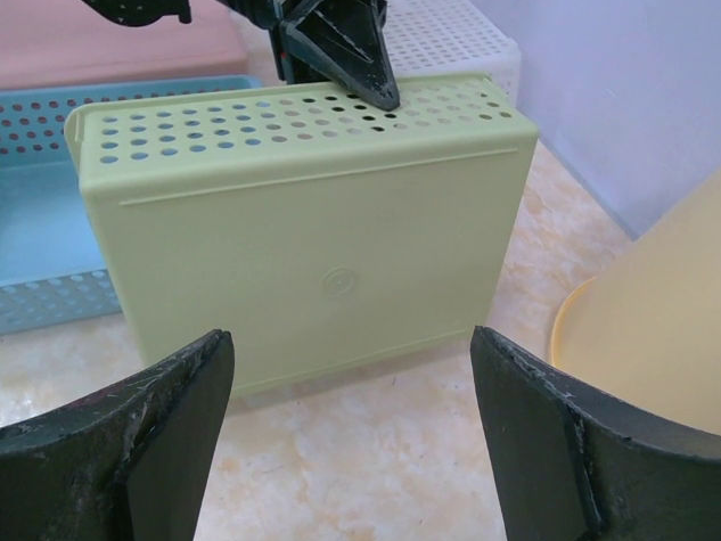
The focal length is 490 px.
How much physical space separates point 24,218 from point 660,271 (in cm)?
54.4

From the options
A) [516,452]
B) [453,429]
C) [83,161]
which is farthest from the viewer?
[453,429]

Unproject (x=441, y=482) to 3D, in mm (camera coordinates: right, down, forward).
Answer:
(64, 168, 388)

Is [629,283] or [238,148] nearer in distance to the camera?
[238,148]

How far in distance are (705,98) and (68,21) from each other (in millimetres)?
660

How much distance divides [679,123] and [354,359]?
42.9cm

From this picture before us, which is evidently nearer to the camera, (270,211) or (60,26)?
(270,211)

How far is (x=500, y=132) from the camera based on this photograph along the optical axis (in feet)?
0.94

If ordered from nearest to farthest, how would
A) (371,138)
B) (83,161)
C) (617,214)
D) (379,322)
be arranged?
(83,161), (371,138), (379,322), (617,214)

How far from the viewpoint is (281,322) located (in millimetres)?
321

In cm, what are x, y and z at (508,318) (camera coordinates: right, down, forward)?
(14.5, 4.7, 48.2)

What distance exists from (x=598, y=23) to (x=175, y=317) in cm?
55.7

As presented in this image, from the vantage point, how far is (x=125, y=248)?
0.25 metres

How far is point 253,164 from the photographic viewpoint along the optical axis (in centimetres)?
24.6

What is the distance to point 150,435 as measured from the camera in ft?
0.30

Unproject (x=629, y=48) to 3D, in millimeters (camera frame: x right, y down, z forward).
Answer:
(295, -243, 534)

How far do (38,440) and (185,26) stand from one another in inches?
22.61

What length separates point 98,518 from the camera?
0.240ft

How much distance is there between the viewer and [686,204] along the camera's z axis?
1.099ft

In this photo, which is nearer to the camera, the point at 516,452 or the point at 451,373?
the point at 516,452

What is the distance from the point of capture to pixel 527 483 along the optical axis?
0.10 m

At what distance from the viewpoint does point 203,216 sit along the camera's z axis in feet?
0.83

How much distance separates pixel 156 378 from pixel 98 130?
0.20 m
